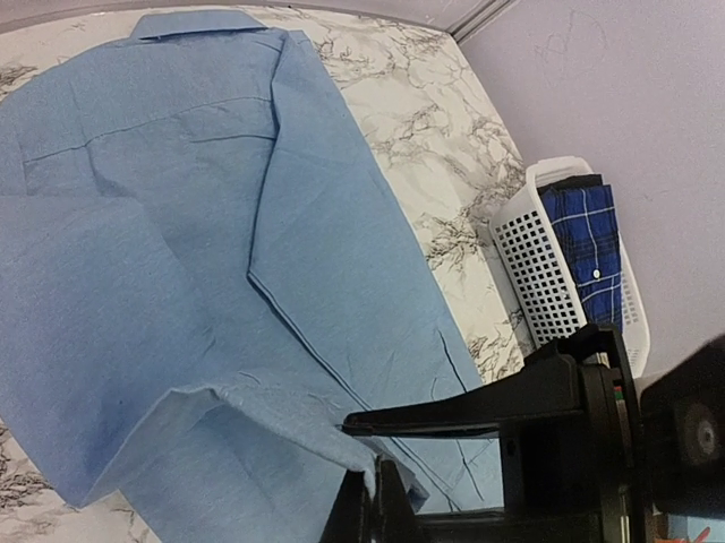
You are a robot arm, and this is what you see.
Prompt: In this picture, how far from the camera is pixel 487,401?
Response: Estimated at 4.5 inches.

Prompt: Pixel 372,225 is how far from the camera?
Response: About 14.9 inches from the camera.

Prompt: Give the 3D distance separating pixel 64,152 and pixel 281,467.
Response: Best guess: 12.2 inches.

Prompt: Check whether the distance from the camera to pixel 358,60 is below 31 inches.
Response: yes

Prompt: Find the distance between pixel 281,467 and the camera.
Response: 10.6 inches.

